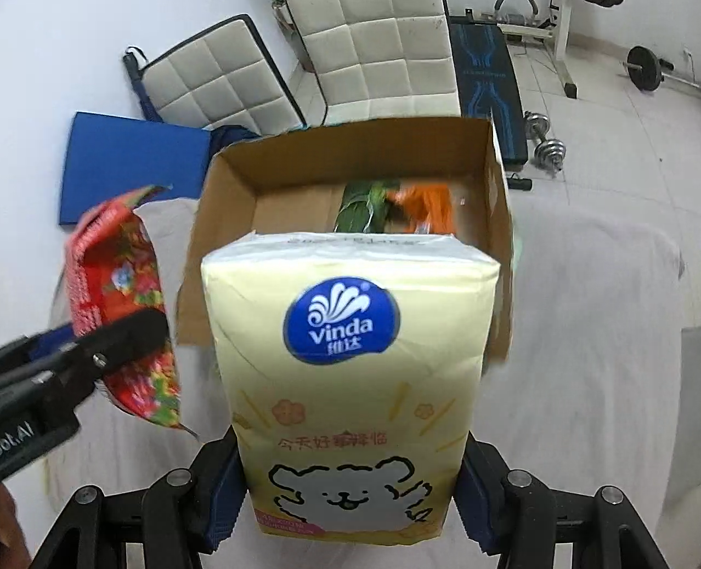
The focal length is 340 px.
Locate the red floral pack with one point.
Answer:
[125,291]

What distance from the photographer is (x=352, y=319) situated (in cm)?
6.6

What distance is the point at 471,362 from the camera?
6.9 cm

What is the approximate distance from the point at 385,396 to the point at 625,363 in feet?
1.257

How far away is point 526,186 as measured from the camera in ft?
3.584

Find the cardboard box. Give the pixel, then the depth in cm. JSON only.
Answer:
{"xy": [206, 225], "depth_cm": 39.0}

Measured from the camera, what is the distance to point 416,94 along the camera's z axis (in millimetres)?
877

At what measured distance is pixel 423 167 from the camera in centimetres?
40.1

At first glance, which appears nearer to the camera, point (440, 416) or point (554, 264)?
point (440, 416)

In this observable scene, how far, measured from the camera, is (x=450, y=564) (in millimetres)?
261

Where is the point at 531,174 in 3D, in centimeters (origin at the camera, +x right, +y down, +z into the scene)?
(69.0, -44.3, 111.5)

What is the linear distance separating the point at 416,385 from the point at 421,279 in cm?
2.4

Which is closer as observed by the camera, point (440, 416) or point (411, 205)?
point (440, 416)

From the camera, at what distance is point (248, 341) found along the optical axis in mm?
68

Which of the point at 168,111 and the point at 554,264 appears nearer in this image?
the point at 554,264

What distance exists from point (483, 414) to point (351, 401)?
30.1 centimetres

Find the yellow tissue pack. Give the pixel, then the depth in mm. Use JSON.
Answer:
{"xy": [355, 385], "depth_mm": 70}

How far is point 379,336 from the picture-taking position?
0.067 metres

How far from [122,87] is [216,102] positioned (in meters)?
0.312

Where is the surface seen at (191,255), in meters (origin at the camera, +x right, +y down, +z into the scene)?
(-0.188, -0.038, 0.365)
